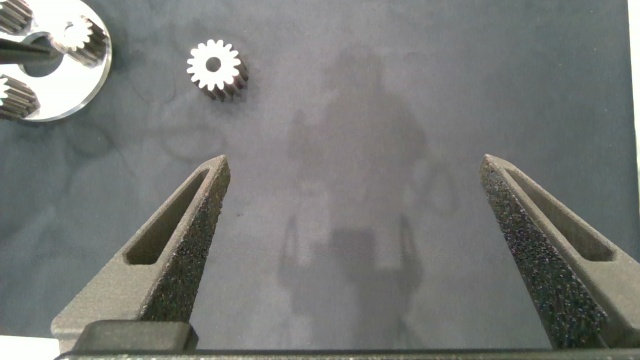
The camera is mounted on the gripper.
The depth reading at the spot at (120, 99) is 33 cm.
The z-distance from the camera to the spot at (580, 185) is 31 cm.
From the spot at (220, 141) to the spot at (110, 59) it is 15 cm.
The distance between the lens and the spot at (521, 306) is 29 cm.
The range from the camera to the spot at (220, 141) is 32 cm.
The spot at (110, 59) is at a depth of 33 cm.
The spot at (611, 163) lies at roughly 31 cm from the camera.
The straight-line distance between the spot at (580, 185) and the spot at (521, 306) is 13 cm.
